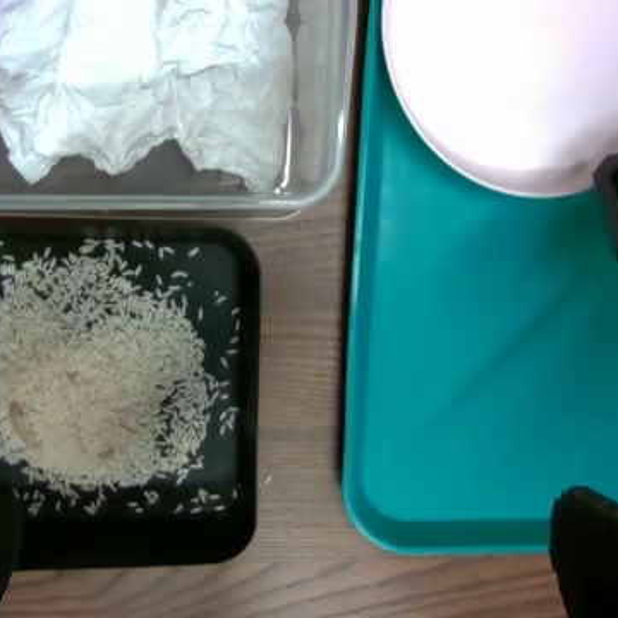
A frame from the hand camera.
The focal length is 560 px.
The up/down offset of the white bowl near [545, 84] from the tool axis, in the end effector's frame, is 4.8 cm up.
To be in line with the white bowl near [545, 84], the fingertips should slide 15.1 cm to the right.
